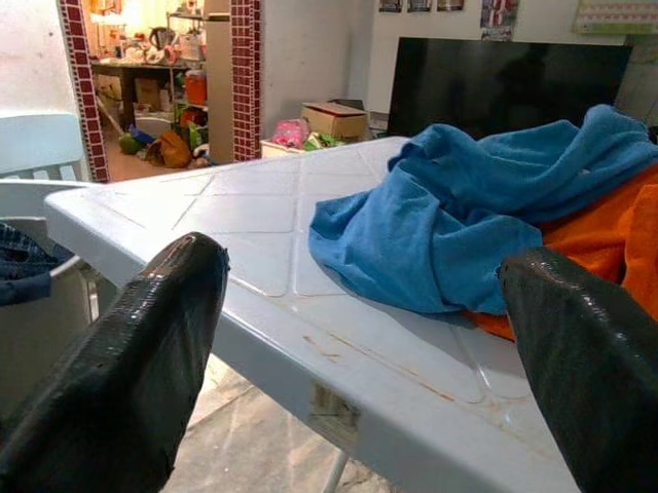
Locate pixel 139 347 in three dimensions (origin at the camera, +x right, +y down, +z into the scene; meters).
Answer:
(-0.027, 0.015, 0.060)

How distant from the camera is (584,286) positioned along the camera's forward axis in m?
0.076

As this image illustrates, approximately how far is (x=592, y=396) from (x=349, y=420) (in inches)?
6.14

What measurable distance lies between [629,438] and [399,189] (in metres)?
0.239

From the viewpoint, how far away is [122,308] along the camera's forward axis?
0.066 m

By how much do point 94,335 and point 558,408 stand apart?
81mm

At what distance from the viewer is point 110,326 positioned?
6.3cm

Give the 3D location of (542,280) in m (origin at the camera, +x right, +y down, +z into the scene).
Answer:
(0.043, 0.008, 0.084)

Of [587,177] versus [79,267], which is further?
[79,267]

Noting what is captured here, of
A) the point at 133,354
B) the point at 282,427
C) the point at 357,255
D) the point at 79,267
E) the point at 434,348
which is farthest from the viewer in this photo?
the point at 282,427

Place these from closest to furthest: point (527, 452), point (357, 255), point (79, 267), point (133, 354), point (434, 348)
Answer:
point (133, 354) < point (527, 452) < point (434, 348) < point (357, 255) < point (79, 267)

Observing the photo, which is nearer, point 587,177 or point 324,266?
point 587,177

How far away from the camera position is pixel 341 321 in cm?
25.8

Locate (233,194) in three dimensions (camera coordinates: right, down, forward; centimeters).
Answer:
(-10.7, -5.5, 47.2)

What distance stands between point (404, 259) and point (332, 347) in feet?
0.235

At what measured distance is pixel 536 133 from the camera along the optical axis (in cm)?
29.9

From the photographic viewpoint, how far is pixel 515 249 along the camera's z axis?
239mm

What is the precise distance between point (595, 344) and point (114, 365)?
0.073 m

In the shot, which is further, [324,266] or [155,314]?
[324,266]

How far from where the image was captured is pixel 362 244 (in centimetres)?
29.3

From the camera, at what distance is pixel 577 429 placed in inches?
2.87

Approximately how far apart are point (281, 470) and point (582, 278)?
992 millimetres

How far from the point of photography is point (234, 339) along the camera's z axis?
25.4 centimetres
